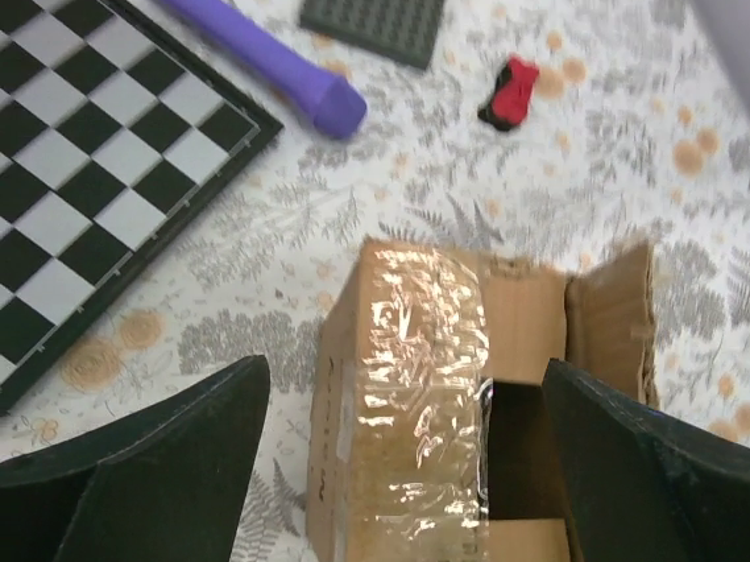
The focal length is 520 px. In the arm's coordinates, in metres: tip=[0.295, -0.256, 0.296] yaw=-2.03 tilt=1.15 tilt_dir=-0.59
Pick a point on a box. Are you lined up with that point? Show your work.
Box: at (429, 325)
Where the gripper would land if lowered straight down: (368, 390)
Offset right in the picture ≈ 0.024 m
Offset up in the picture ≈ 0.028 m
Picture right, in the arm's axes = (cos(yaw), sin(yaw)) = (cos(-2.03), sin(-2.03)) = (-0.443, -0.896)
Picture up, in the arm's axes = (-sin(yaw), cos(yaw)) = (0.896, -0.443)
Move = offset right × picture right + offset up × picture up = 0.024 × (-0.443, -0.896) + 0.028 × (0.896, -0.443) = (0.014, -0.034) m
New position = tip + move = (0.295, -0.256) + (0.014, -0.034) = (0.309, -0.290) m
Distance to move = √(0.014² + (-0.034)²) = 0.037 m
Lined up (within 0.02 m)? 0.037 ≥ 0.02, so no
